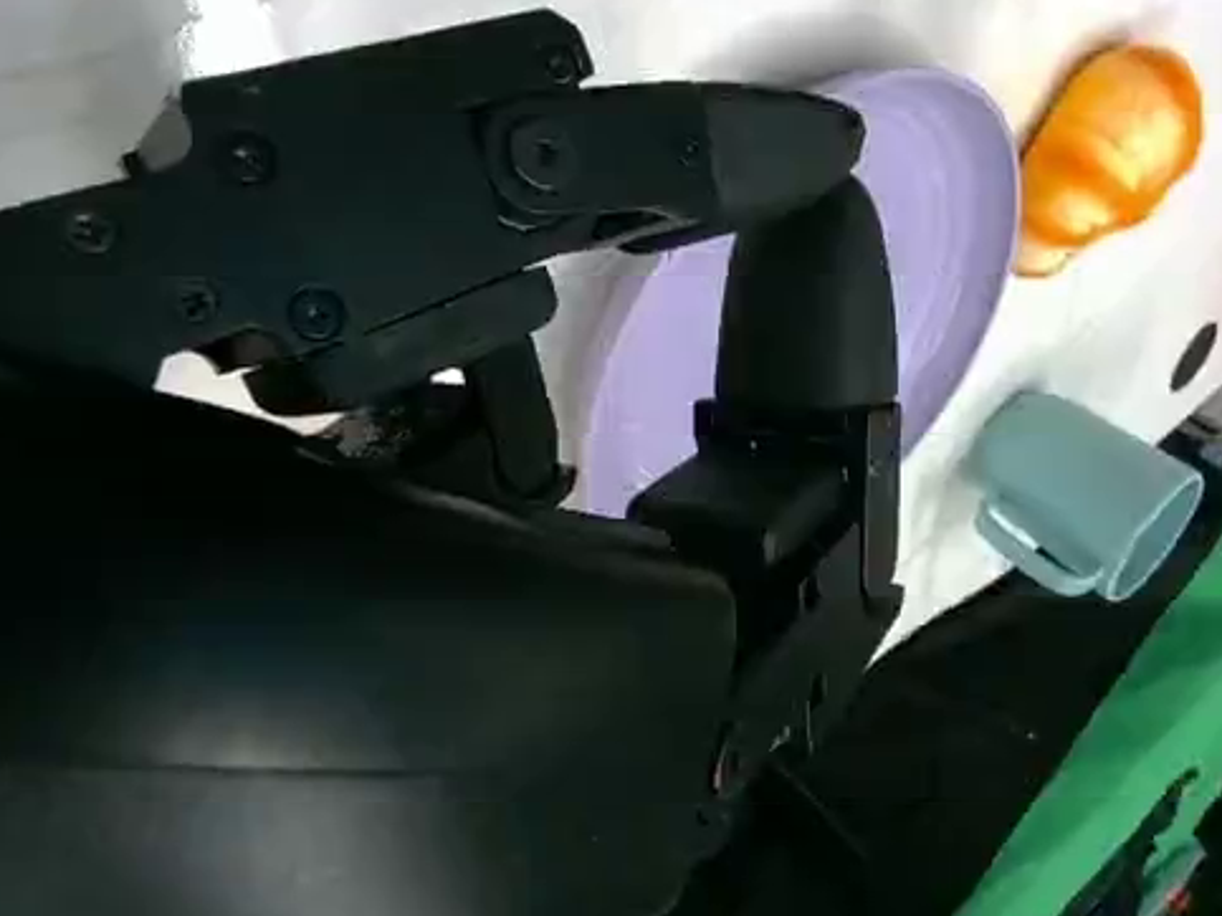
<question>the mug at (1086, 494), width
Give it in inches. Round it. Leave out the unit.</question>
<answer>4</answer>
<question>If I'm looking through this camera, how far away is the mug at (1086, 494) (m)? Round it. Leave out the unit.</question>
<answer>0.48</answer>
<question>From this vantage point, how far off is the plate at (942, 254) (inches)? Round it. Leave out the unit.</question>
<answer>15</answer>
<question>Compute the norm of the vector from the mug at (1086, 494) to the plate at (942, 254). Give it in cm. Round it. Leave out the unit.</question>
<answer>17</answer>
